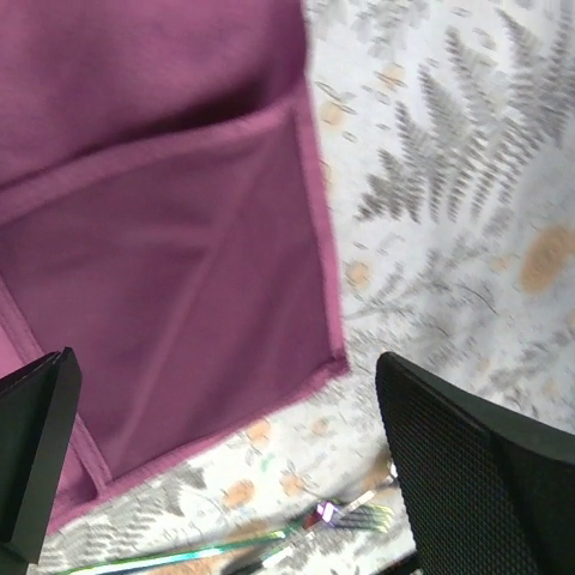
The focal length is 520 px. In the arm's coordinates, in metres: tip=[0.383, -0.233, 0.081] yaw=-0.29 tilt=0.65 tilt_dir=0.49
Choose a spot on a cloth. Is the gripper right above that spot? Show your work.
Cloth: pixel (22, 170)
Where the gripper would land: (148, 280)
Gap right in the picture ≈ -0.040 m
Gap up in the picture ≈ 0.047 m
Picture right, in the arm's axes = (cos(yaw), sin(yaw)) = (cos(-0.29), sin(-0.29)) = (0.958, -0.286)
Picture up, in the arm's axes = (-sin(yaw), cos(yaw)) = (0.286, 0.958)
Move = gap right × picture right + gap up × picture up = -0.040 × (0.958, -0.286) + 0.047 × (0.286, 0.958) = (-0.025, 0.056) m
Target = tip + move = (0.383, -0.233) + (-0.025, 0.056) = (0.358, -0.177) m
Distance to move = √((-0.025)² + 0.056²) = 0.061 m
Lined up (within 0.02 m)? 0.061 ≥ 0.02, so no
